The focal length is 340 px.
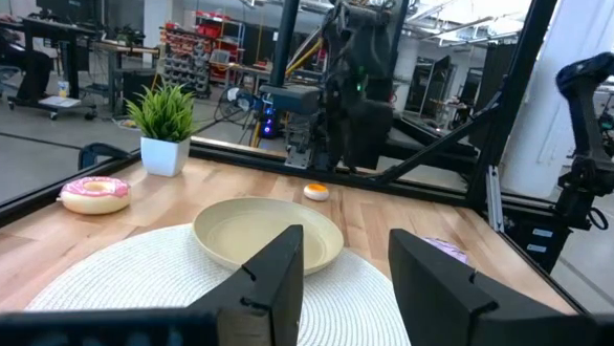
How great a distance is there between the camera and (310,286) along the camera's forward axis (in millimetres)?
380

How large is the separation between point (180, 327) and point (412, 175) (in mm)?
751

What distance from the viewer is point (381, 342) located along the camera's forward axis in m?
0.322

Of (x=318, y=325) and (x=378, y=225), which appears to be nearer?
(x=318, y=325)

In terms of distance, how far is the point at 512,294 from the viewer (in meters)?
0.064

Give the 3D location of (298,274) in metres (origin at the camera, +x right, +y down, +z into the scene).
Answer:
(-0.002, 0.025, 0.085)

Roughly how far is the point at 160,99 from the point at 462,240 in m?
0.558

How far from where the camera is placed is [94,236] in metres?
0.396

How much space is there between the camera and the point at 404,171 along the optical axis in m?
0.710

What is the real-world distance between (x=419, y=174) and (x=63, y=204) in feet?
2.112

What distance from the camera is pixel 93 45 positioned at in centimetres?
347.4

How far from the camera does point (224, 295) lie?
0.063m

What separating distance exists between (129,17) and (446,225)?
4.788 meters

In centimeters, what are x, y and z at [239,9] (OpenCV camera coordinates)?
(-79.0, -191.7, 406.3)

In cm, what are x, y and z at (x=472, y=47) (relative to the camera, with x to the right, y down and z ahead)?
(183.8, -139.2, 371.5)

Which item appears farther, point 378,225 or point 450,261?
point 378,225

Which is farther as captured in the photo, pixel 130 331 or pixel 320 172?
pixel 320 172

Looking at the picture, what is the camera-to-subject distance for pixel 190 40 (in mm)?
3967

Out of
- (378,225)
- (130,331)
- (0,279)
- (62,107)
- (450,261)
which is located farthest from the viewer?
(62,107)

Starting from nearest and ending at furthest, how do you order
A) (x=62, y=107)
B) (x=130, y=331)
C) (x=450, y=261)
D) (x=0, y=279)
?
(x=130, y=331), (x=450, y=261), (x=0, y=279), (x=62, y=107)

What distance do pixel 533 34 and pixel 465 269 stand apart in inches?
27.23

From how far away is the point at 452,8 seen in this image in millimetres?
3717

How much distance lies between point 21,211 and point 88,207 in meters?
0.068
